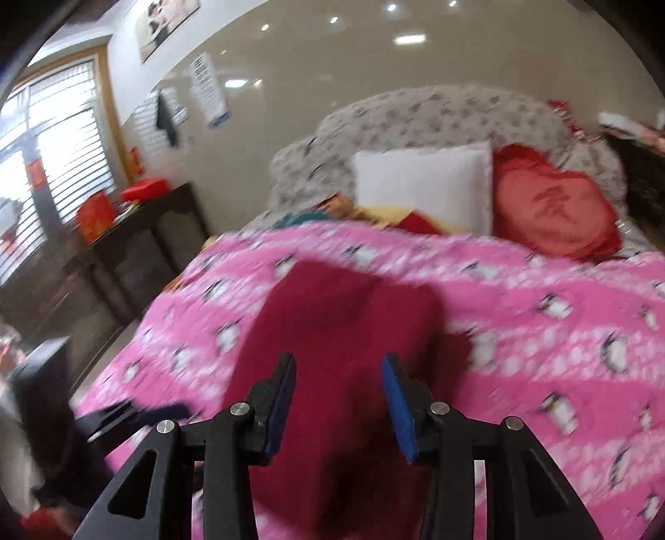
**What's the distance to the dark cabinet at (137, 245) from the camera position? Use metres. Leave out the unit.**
1.851

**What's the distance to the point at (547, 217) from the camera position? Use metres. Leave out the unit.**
0.442

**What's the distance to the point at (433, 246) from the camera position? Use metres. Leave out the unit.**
0.405

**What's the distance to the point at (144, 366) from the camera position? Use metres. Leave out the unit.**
0.334

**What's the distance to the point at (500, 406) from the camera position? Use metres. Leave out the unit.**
0.175

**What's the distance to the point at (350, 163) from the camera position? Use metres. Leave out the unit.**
0.759

